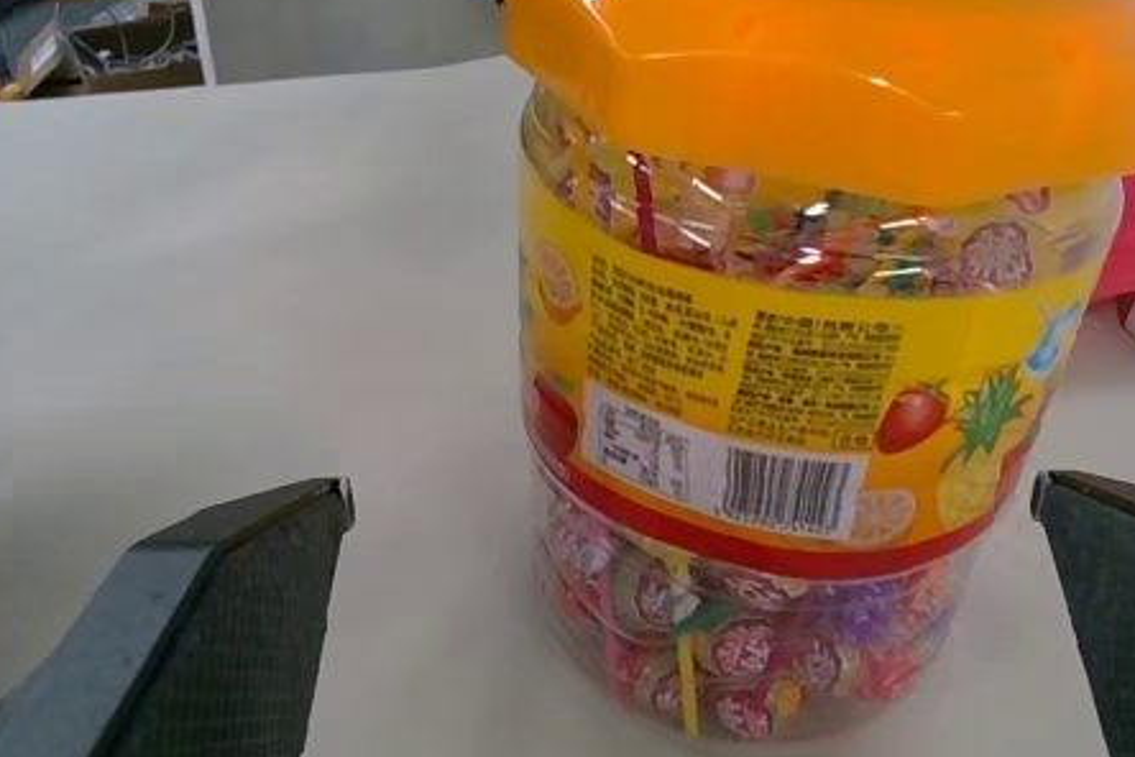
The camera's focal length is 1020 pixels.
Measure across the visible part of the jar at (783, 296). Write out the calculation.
Physical size ≈ 13.0 cm
Opposite edges: (521, 308), (1093, 284)
Size in the image = √((1093 - 521)² + (308 - 284)²) = 573 px
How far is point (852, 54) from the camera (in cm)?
17.4
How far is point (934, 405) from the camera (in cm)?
21.7
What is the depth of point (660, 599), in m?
0.271
